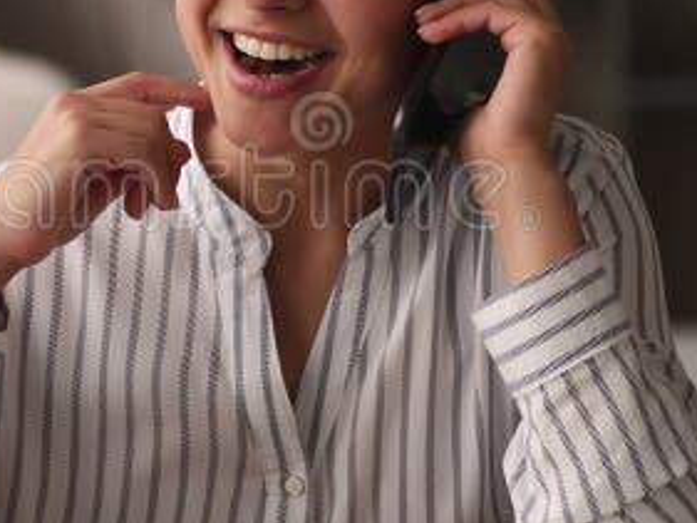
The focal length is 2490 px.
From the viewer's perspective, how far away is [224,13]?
1.42m

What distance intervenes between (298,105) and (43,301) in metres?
0.19

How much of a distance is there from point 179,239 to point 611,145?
268 mm

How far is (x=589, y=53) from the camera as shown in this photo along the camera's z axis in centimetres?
481

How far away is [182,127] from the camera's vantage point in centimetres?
153

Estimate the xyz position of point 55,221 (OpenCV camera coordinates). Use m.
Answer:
(-0.16, -0.02, 1.35)

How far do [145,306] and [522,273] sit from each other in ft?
0.77

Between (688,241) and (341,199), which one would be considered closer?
(341,199)

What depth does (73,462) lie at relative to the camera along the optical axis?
147cm

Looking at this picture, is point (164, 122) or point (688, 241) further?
point (688, 241)

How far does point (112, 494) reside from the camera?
57.9 inches

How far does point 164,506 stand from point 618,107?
316 centimetres

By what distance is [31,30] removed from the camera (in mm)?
4093

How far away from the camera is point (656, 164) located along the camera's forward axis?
477cm

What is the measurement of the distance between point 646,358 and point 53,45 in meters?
2.85

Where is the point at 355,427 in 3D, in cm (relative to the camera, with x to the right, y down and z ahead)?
(0, 10, 146)

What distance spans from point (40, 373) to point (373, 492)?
21cm

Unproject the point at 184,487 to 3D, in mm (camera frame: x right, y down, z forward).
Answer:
(-96, 133, 1465)

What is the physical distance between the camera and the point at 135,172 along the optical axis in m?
1.37

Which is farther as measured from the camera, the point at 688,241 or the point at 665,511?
the point at 688,241

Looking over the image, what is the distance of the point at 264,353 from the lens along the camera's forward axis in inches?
57.0
